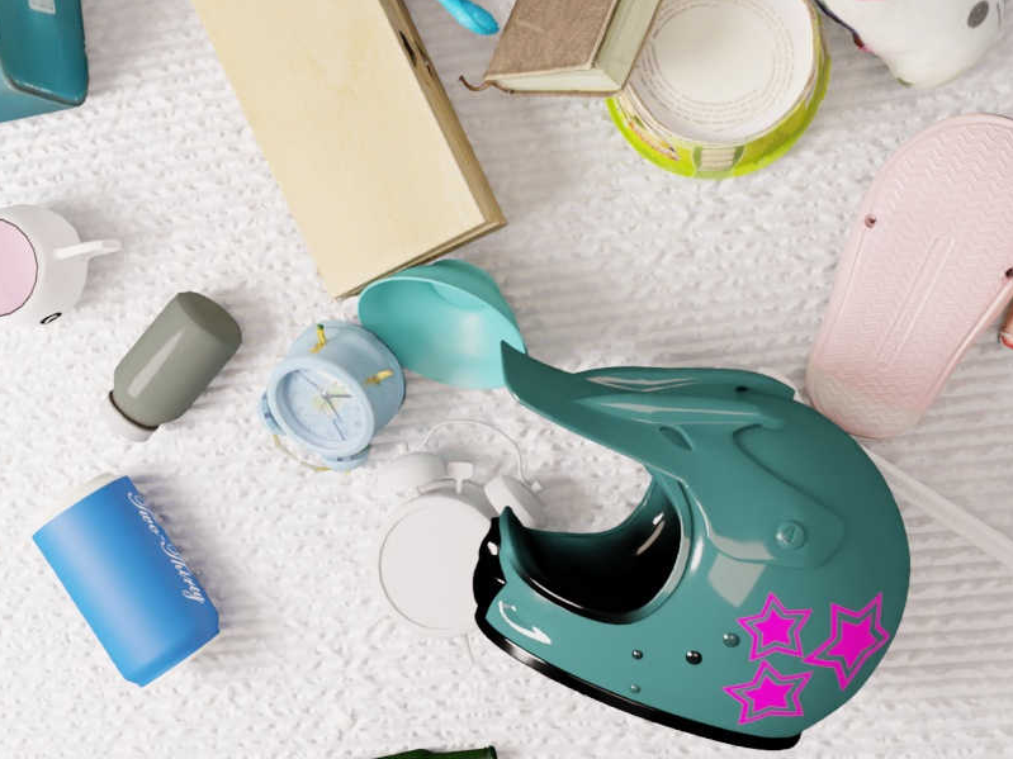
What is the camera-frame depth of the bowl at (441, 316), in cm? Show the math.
Edges: (359, 321), (517, 321)
Real span across the line of sight: about 10.7 cm
Span in the image = 517 - 359 = 158 px
Focal length: about 1160 px
Distance = focal length * real span / span in the image = 1160 * 10.7 / 158 = 78.6 cm
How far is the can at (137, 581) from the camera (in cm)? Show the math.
Edges: (73, 495), (182, 661)
Real span across the line of sight: about 14.4 cm
Span in the image = sqrt((182 - 73)^2 + (661 - 495)^2) = 199 px
Distance = focal length * real span / span in the image = 1160 * 14.4 / 199 = 83.9 cm
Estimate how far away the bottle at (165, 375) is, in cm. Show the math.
Edges: (222, 306), (118, 433)
Real span across the line of sight: about 11.8 cm
Span in the image = sqrt((222 - 118)^2 + (433 - 306)^2) = 164 px
Distance = focal length * real span / span in the image = 1160 * 11.8 / 164 = 83.5 cm
